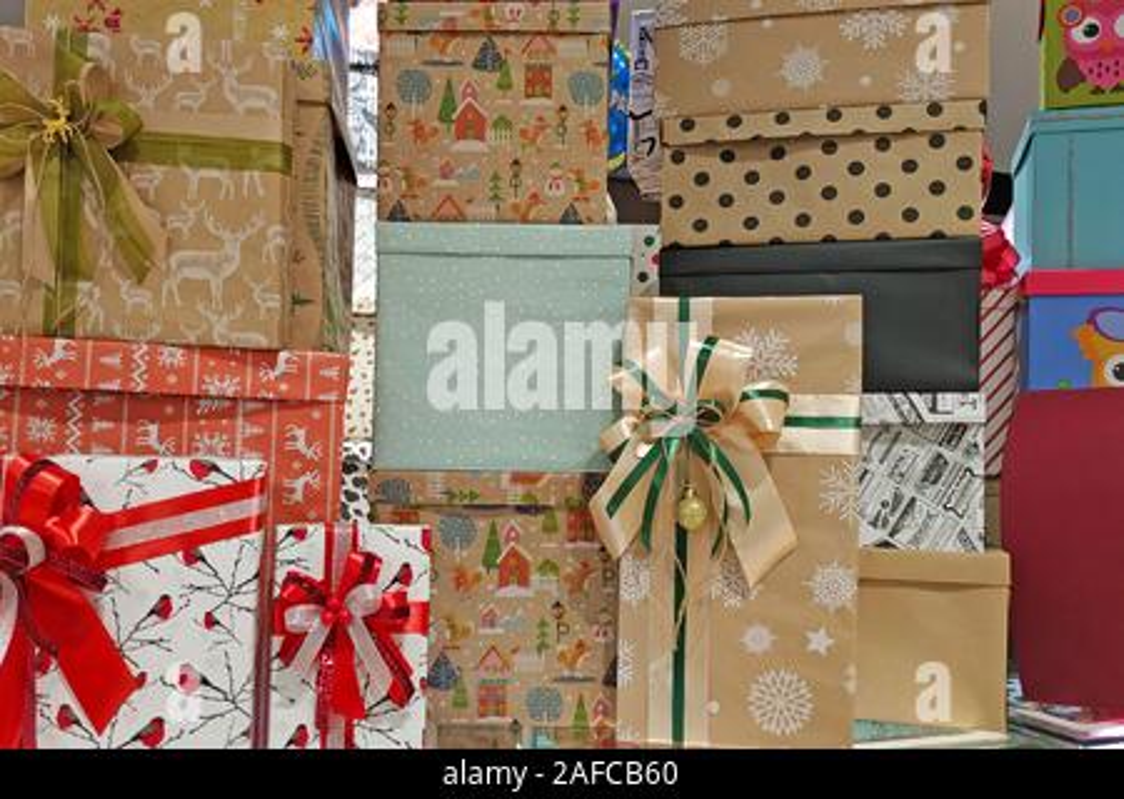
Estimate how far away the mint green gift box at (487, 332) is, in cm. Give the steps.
Edges: (375, 346), (620, 346)
True size ≈ 23.3 cm
Apparent size = 620 − 375 = 245 px
Focal length ≈ 1180 px
Distance from the camera = focal length × true size / apparent size = 1180 × 23.3 / 245 = 112.2 cm
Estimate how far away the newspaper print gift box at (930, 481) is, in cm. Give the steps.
Edges: (922, 393), (922, 550)
True size ≈ 15.3 cm
Apparent size = 550 − 393 = 157 px
Distance from the camera = focal length × true size / apparent size = 1180 × 15.3 / 157 = 115.0 cm
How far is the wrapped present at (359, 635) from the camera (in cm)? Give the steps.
Edges: (349, 523), (349, 748)
True size ≈ 17.8 cm
Apparent size = 748 − 523 = 225 px
Distance from the camera = focal length × true size / apparent size = 1180 × 17.8 / 225 = 93.4 cm
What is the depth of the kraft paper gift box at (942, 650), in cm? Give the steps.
Edges: (933, 551), (933, 729)
True size ≈ 16.6 cm
Apparent size = 729 − 551 = 178 px
Distance from the camera = focal length × true size / apparent size = 1180 × 16.6 / 178 = 110.0 cm
